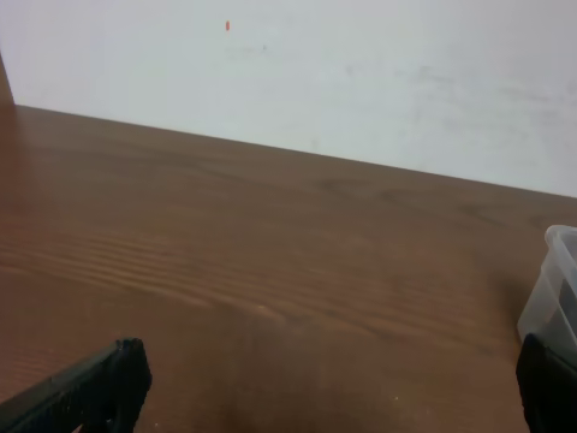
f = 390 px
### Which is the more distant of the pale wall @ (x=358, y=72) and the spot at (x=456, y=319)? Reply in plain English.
Seen from the camera, of the pale wall @ (x=358, y=72) and the spot at (x=456, y=319) the further one is the pale wall @ (x=358, y=72).

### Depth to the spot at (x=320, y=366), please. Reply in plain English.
The camera sees the spot at (x=320, y=366) at a depth of 0.286 m.

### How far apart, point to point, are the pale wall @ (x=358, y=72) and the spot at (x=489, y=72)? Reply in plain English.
Taking depth into account, the pale wall @ (x=358, y=72) and the spot at (x=489, y=72) are 0.178 m apart.

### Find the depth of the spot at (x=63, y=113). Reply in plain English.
The depth of the spot at (x=63, y=113) is 0.669 m.

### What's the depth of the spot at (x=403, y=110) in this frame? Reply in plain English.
The camera is separated from the spot at (x=403, y=110) by 0.555 m.

